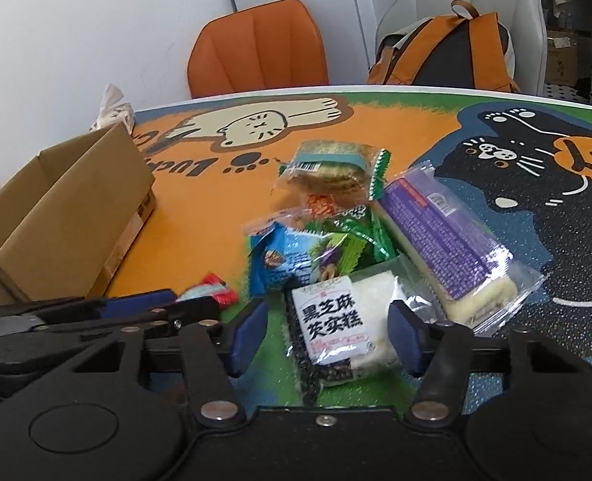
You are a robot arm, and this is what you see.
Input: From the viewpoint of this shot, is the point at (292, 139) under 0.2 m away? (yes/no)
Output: No
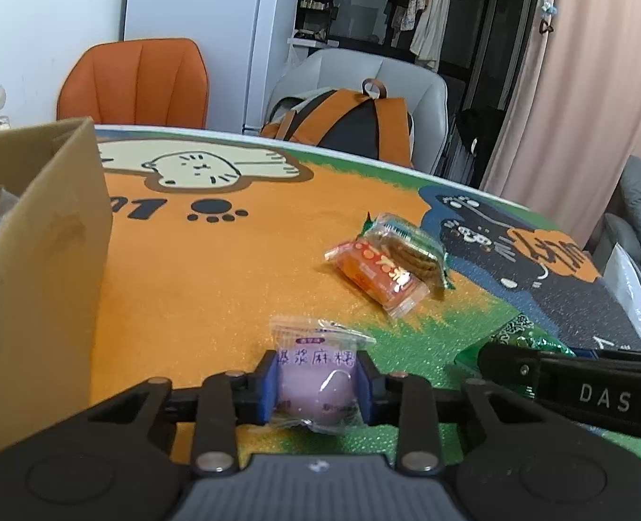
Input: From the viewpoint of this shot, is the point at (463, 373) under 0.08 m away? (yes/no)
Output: No
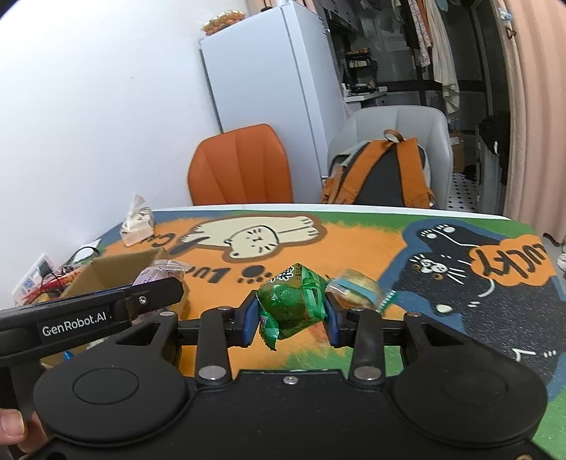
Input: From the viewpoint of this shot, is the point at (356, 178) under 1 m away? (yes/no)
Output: Yes
